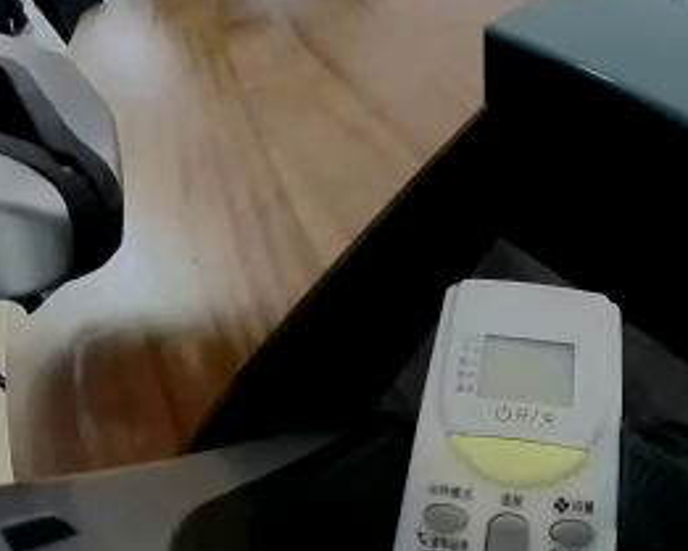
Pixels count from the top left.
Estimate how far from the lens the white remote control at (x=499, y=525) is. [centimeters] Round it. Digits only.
8
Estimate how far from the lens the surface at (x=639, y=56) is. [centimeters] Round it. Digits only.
8
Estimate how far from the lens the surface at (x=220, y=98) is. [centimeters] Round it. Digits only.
24
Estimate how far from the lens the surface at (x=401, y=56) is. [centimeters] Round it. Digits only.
22
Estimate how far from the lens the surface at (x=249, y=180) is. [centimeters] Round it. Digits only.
20
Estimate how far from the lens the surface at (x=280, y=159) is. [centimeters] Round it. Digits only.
20
